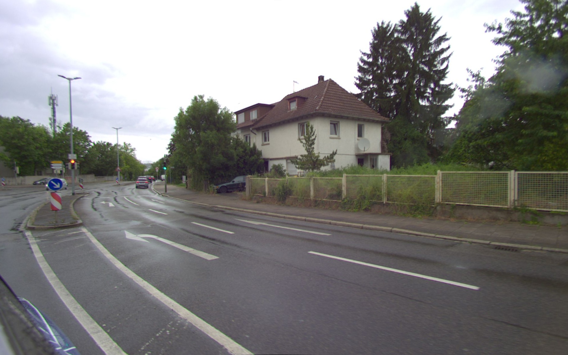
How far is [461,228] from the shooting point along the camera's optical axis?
24.7 ft

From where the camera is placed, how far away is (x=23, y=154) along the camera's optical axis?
193 ft

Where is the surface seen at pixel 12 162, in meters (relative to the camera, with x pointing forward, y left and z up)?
(59.52, 53.77, 2.74)

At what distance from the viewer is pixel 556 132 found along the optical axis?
9.46 m

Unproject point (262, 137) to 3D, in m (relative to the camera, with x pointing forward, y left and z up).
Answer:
(29.28, 1.66, 3.79)

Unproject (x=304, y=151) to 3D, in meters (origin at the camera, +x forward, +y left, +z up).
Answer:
(23.75, -1.99, 1.97)

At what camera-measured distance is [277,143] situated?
2678cm

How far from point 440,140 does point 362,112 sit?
44.1 ft

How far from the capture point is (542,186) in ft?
31.6

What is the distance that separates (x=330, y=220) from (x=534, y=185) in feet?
18.9

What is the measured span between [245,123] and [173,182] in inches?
1178

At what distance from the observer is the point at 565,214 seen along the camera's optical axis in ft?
25.0

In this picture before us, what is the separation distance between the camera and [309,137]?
19.5 metres

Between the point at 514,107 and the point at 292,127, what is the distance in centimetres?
1694

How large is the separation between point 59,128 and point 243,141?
6039cm

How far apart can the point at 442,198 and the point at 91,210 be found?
15.6 metres

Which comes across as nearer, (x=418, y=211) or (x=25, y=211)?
(x=418, y=211)

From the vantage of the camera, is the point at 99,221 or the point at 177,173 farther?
the point at 177,173

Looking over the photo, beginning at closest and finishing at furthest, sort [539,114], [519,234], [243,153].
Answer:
[519,234] < [539,114] < [243,153]

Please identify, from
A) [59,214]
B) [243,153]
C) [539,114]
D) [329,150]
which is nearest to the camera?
[539,114]

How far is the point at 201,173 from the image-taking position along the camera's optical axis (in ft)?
90.4

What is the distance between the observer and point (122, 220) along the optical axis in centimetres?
1085

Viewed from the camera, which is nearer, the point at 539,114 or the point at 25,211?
the point at 539,114
